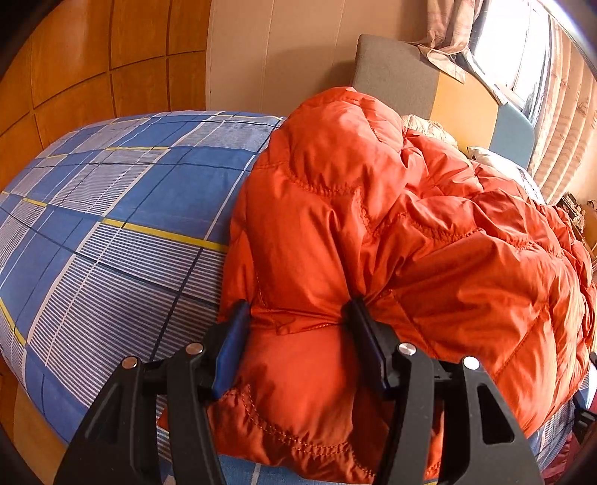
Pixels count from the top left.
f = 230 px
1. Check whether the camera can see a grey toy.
no
2. Not the pixel distance, the real one: how far is the surface at x=427, y=225 from the blue checked sheet seen at x=112, y=224?
0.259 metres
3. Distance of the surface at x=291, y=266 from camera < 0.2 metres?
yes
4. How far back from the surface at x=257, y=274 is the surface at x=485, y=162 along the optical axis?
0.492 metres
